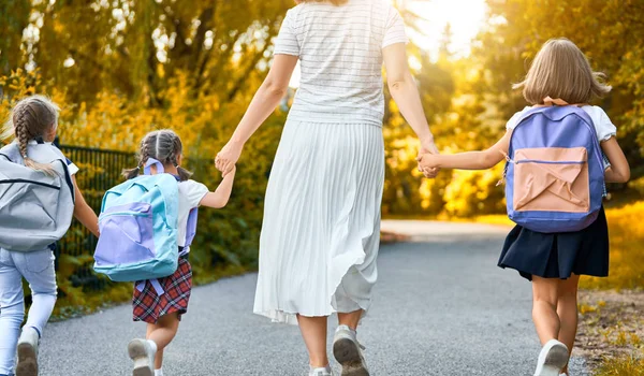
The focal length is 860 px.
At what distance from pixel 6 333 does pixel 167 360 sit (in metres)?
1.61

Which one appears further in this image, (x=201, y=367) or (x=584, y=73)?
(x=201, y=367)

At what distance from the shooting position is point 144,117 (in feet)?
33.4

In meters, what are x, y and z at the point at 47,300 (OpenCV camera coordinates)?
(-1.31, 0.54, 4.09)

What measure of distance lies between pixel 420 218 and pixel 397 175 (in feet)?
6.81

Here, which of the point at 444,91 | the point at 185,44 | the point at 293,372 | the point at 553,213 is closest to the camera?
the point at 553,213

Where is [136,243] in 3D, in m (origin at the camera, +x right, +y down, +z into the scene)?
(-0.85, 0.25, 3.95)

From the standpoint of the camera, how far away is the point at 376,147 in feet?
13.0

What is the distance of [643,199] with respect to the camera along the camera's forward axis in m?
28.9

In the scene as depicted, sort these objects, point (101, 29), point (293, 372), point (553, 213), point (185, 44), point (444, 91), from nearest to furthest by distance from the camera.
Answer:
point (553, 213), point (293, 372), point (101, 29), point (185, 44), point (444, 91)

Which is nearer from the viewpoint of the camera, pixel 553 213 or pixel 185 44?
pixel 553 213

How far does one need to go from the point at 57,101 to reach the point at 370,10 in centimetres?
525

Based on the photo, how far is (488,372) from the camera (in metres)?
4.97

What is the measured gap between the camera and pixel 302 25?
13.0ft

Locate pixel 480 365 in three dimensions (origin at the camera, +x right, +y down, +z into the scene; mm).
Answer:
(955, 1072, 5176)

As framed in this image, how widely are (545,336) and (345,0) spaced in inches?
69.2

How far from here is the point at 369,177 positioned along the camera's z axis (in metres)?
3.95

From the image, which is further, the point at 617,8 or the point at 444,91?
the point at 444,91

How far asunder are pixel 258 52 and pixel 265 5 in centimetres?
94

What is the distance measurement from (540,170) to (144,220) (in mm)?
1822

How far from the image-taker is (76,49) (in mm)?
12383

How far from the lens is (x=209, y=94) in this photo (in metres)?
14.7

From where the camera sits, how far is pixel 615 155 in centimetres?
384
